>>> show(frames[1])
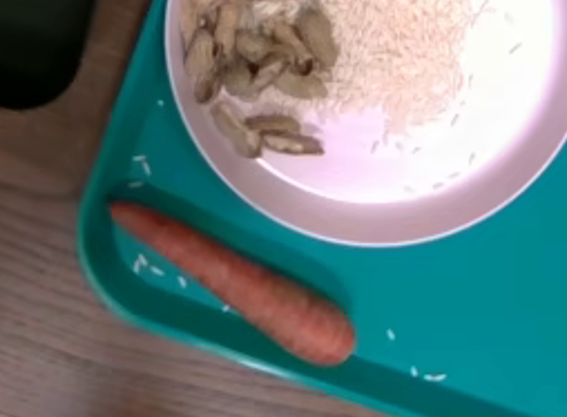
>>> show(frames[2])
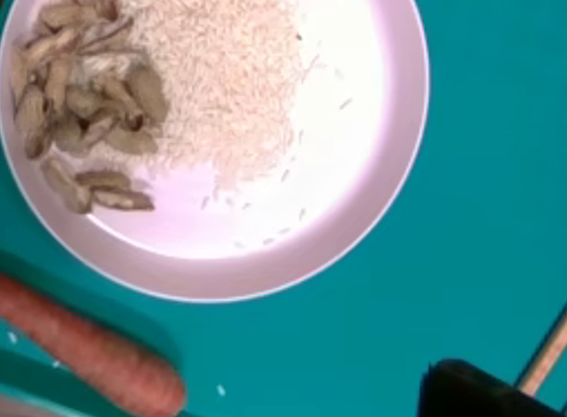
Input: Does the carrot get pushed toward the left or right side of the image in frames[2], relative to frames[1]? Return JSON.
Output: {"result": "left"}
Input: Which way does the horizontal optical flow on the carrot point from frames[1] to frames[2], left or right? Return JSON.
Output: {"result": "left"}
